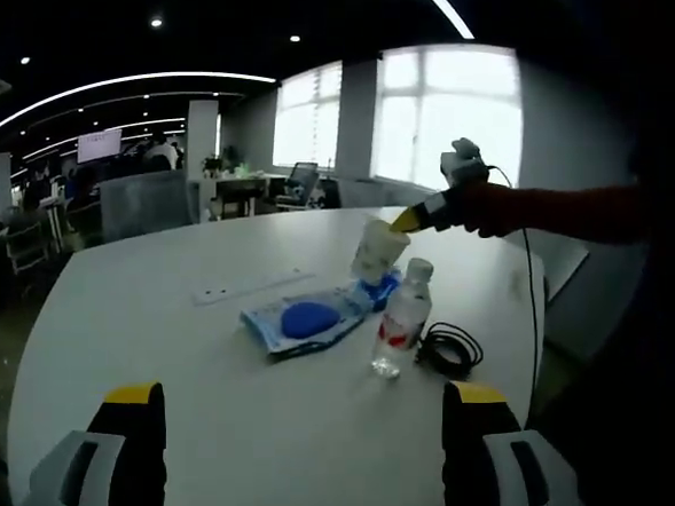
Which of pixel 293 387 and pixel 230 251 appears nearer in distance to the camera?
pixel 293 387

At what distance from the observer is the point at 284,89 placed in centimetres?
359.4

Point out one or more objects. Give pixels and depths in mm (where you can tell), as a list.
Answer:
- long white power strip (245, 286): 494 mm
- coiled black cable (449, 350)
- blue tissue pack (384, 289)
- plastic water bottle (401, 332)
- blue disc (304, 322): 385 mm
- paper cup (377, 250): 345 mm

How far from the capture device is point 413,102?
6.925 feet

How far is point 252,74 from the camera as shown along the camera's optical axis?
130.41 inches

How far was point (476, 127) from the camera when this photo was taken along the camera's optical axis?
171.6cm

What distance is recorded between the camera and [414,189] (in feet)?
7.67

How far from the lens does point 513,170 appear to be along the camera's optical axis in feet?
5.11

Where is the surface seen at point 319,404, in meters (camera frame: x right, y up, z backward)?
(-0.020, -0.189, -0.261)

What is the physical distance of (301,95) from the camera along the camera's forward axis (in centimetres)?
330.5

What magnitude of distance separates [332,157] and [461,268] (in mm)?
2730

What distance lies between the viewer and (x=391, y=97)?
7.515 ft

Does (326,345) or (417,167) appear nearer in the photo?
(326,345)

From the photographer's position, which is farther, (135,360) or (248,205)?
(248,205)

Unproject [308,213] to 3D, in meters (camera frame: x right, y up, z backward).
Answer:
(-0.129, 0.181, -1.098)

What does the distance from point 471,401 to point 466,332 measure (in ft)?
1.32

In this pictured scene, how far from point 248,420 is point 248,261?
0.44m

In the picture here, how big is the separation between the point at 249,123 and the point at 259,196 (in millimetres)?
2941
